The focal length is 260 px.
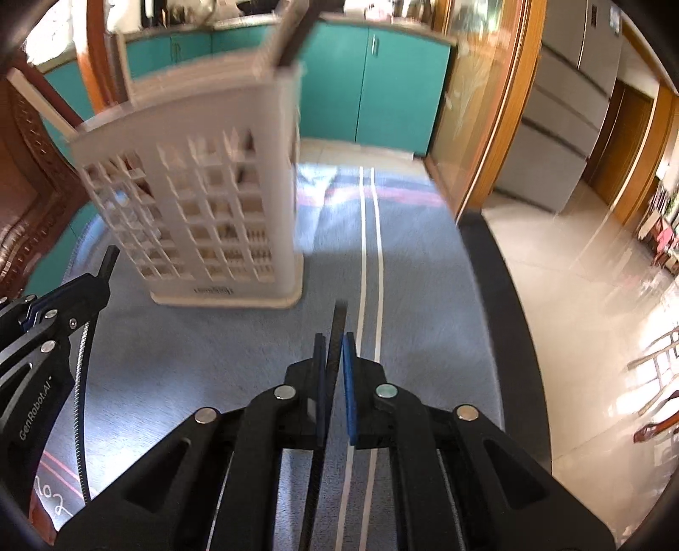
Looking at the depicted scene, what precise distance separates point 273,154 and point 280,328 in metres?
0.12

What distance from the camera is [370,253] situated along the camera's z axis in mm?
224

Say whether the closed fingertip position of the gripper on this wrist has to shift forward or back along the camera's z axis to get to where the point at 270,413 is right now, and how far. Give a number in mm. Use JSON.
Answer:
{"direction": "back", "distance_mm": 62}

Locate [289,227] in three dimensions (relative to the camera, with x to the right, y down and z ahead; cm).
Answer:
(-2.8, -2.8, 15.1)

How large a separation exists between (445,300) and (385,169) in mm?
1251

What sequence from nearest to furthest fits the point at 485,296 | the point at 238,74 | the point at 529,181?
the point at 238,74
the point at 485,296
the point at 529,181

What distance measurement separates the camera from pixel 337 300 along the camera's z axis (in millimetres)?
198

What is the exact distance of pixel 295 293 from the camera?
0.652ft

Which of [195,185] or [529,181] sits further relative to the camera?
[529,181]

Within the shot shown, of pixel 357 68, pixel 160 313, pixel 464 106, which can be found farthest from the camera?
pixel 357 68

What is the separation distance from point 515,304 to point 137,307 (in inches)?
39.59

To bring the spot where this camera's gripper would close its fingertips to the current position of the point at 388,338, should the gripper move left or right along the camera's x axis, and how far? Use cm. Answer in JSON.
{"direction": "right", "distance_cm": 3.6}

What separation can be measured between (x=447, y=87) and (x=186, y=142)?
149.2 cm

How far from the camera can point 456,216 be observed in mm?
969

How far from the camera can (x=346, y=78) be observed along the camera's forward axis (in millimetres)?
1078

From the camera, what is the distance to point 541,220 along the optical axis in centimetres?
123.2

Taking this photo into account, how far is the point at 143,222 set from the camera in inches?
4.97

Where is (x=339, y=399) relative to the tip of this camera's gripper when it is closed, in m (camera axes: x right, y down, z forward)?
(0.001, 0.041, 0.022)

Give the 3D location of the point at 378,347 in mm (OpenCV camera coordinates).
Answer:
(29, 50, 175)

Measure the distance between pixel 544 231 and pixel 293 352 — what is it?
1.63m

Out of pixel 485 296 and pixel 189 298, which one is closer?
pixel 189 298

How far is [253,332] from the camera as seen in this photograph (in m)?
0.18

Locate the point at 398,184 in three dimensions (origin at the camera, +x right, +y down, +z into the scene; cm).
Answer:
(7.5, -11.0, 29.6)

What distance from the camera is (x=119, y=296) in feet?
0.60

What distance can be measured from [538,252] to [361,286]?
1293 millimetres

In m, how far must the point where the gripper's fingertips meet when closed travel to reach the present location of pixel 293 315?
0.07

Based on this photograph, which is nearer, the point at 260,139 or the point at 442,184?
the point at 260,139
